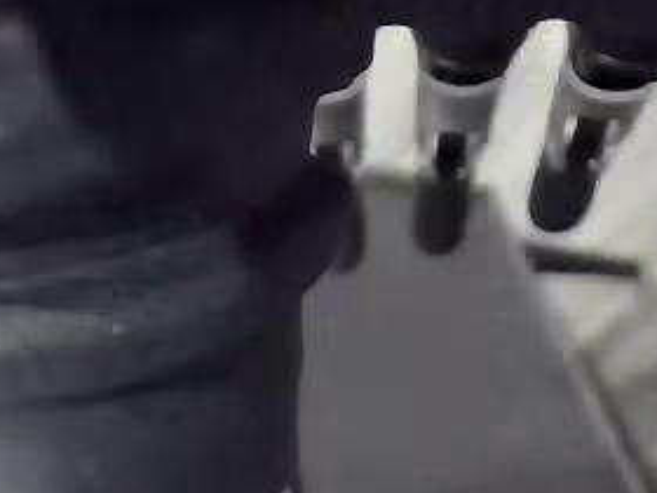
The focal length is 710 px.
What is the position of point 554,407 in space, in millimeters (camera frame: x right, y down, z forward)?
(159, 113, 476)

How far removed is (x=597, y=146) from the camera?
15.2 centimetres

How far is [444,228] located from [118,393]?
0.133 m

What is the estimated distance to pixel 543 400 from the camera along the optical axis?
474mm

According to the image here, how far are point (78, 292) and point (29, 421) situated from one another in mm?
12

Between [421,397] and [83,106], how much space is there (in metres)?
0.398

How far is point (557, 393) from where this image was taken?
487 millimetres

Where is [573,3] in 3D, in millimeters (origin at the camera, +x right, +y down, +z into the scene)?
(30, -30, 90)

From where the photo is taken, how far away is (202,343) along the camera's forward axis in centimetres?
5.6

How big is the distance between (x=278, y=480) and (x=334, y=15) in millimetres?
42

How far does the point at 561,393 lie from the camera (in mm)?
490

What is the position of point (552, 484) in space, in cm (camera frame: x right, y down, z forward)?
(14.5, 15.4, 43.2)

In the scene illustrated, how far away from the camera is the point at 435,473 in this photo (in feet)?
1.307

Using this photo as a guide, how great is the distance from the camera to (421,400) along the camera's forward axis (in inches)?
16.74

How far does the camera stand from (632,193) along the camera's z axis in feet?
2.545

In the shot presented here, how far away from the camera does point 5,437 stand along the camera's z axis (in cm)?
5.8

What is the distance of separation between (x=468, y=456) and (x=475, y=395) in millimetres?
45
